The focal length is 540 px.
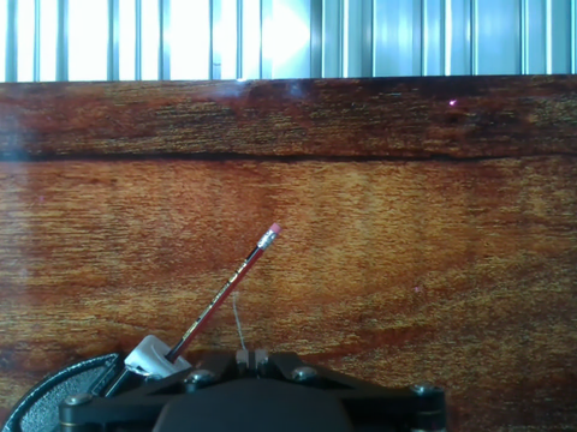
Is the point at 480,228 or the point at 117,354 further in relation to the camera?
the point at 480,228

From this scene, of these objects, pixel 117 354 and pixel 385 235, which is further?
pixel 385 235

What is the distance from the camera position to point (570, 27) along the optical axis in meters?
0.433

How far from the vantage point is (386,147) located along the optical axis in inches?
16.75

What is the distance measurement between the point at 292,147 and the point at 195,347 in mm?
173

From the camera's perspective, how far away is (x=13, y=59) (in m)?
0.413

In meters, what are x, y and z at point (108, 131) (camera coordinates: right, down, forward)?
(-0.140, -0.066, 0.416)

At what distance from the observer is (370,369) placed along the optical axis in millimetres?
426

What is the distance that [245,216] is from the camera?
42.1 centimetres

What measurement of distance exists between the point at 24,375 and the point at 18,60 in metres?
0.244

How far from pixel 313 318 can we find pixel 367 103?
0.172 m

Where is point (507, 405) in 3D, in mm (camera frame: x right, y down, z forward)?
(168, 145, 430)

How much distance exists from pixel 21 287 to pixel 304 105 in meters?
0.261

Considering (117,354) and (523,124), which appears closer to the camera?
(117,354)

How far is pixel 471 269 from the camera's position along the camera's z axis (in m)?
0.428

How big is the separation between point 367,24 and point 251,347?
26.7 centimetres

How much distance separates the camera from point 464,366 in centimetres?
42.9

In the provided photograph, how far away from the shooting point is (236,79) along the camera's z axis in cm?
42.1

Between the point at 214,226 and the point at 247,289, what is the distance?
2.19 inches

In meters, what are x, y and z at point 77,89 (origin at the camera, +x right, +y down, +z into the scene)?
(-0.164, -0.098, 0.414)

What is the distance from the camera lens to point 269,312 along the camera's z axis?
0.422 meters
